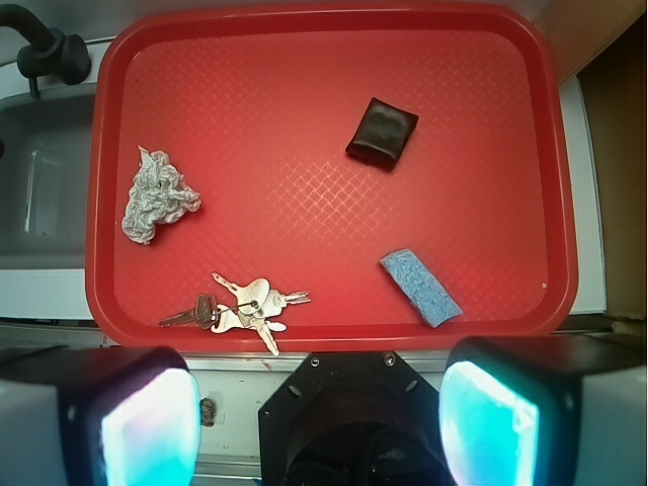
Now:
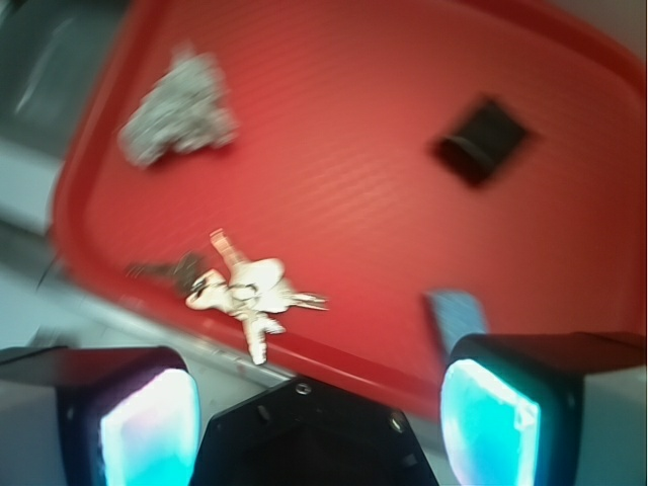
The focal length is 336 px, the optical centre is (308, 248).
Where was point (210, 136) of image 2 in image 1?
[186, 204]
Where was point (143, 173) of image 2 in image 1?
[148, 248]
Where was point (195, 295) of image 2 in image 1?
[216, 323]
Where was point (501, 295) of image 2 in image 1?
[439, 242]
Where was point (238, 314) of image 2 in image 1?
[251, 326]
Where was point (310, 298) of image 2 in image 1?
[296, 296]
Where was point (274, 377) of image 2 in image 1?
[293, 362]
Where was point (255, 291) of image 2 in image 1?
[257, 305]
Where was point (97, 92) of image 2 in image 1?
[92, 203]
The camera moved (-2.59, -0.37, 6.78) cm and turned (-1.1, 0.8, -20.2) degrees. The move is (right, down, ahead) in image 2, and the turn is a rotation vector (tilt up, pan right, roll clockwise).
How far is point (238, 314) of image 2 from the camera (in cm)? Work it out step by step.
Same point in image 1: (251, 326)
Lens distortion: small
Corrected for the turn = (251, 326) rotated by (1.1, -0.8, 20.2) degrees = (224, 294)
Shift in y = 294 − 314 = -20 px
Pixels from centre = 294 − 248 = 46 px
Depth = (focal length × move down − pixels from centre × move ahead) / shift = (336 × (-0.37) − 46 × 6.78) / (-20) = (-124.32 − 311.88) / (-20) = -436.2 / (-20) = 21.8 cm
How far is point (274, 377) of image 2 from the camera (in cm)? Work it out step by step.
Same point in image 1: (293, 362)
Lens distortion: small
Corrected for the turn = (293, 362) rotated by (1.1, -0.8, 20.2) degrees = (251, 342)
Shift in y = 342 − 377 = -35 px
Pixels from centre = 342 − 248 = 94 px
Depth = (focal length × move down − pixels from centre × move ahead) / shift = (336 × (-0.37) − 94 × 6.78) / (-35) = (-124.32 − 637.32) / (-35) = -761.64 / (-35) = 21.8 cm
